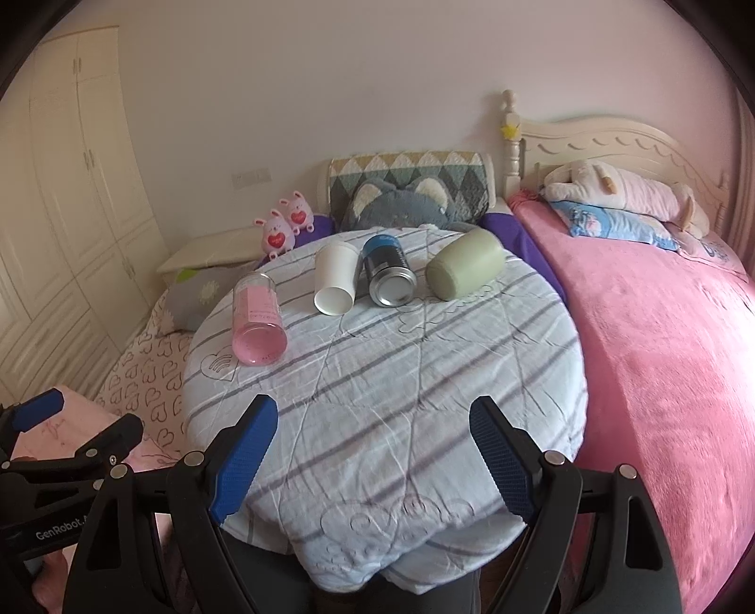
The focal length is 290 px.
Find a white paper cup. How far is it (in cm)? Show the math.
Location: (335, 278)
Endpoints: (314, 277), (357, 278)
Size in pixels = sqrt((357 - 314)**2 + (278 - 277)**2) = 43 px
Actual size ~ 5.8 cm
Depth = focal length * actual size / size in pixels = 290 * 5.8 / 43 = 39.1 cm
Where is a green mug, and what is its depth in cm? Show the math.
Location: (465, 269)
Endpoints: (450, 242), (478, 288)
Size in pixels = sqrt((478 - 450)**2 + (288 - 242)**2) = 54 px
Actual size ~ 7.2 cm
Depth = focal length * actual size / size in pixels = 290 * 7.2 / 54 = 38.7 cm
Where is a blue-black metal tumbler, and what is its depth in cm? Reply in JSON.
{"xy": [389, 271], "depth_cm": 36.1}
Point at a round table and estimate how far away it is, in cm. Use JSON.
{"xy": [424, 401], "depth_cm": 26.7}
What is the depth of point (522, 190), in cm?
109.6
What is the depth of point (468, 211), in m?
1.034
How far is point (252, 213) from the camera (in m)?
1.489
